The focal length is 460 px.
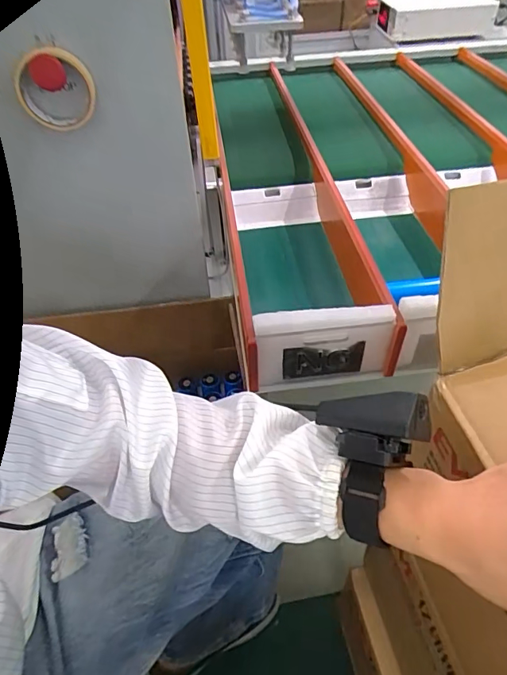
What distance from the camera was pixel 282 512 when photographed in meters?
0.303

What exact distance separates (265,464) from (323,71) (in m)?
1.335

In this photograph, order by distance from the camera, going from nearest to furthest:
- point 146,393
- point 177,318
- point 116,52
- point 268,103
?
point 146,393 → point 116,52 → point 177,318 → point 268,103

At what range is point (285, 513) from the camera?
0.302 meters

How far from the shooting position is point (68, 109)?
1.974ft

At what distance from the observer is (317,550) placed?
1.008m

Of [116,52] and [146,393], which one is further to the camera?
[116,52]

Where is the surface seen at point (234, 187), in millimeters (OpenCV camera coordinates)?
(-37, -299, 910)

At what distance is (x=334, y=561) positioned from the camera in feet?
3.282

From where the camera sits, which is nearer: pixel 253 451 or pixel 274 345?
pixel 253 451

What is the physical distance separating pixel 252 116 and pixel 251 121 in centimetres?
1.3

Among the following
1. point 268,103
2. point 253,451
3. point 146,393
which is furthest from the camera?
point 268,103

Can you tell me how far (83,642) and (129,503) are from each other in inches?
9.57

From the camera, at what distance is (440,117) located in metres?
1.003

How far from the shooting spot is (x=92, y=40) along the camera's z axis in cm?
65.8

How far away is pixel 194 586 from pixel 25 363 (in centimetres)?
37.2

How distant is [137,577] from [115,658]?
77 millimetres

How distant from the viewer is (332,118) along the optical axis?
3.560 feet

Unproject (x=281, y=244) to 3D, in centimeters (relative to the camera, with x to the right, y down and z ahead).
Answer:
(5.3, -17.4, 84.9)

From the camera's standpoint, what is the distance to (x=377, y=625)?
638 mm

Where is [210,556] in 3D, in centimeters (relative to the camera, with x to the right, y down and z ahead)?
(-5.1, 26.1, 54.4)

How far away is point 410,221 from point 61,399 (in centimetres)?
75.6

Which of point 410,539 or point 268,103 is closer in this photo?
point 410,539
